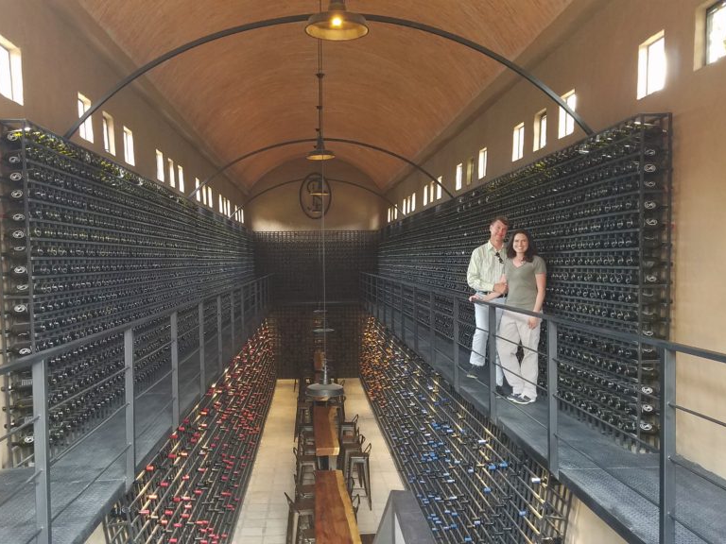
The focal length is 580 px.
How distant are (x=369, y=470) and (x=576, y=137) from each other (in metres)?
6.05

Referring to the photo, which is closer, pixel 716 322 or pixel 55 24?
pixel 716 322

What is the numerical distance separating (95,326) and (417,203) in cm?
1040

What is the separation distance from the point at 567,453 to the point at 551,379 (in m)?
0.60

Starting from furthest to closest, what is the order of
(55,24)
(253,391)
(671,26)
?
(253,391)
(55,24)
(671,26)

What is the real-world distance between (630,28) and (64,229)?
465cm

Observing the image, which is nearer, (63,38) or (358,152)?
(63,38)

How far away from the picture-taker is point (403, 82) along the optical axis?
10125mm

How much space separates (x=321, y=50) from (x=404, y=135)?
323 centimetres

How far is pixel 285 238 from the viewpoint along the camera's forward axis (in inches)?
763

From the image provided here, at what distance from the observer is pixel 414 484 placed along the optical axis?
27.7 feet

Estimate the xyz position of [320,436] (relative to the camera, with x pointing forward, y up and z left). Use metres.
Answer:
(8.95, -2.57, 0.66)

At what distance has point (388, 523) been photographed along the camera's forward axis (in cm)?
381

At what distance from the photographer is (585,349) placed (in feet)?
15.0

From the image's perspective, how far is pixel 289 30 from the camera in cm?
915

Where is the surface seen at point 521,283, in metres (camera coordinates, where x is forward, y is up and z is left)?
(4.95, -0.10, -1.33)

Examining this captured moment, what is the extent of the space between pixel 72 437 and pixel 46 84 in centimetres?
291

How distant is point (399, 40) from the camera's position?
8.62m

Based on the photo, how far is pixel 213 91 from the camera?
9689mm

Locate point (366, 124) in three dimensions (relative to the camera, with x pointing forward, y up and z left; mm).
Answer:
(13796, 3535, -66)

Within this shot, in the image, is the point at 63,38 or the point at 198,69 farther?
the point at 198,69

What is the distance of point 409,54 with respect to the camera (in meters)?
8.83

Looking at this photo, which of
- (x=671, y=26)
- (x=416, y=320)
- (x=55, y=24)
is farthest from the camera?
(x=416, y=320)
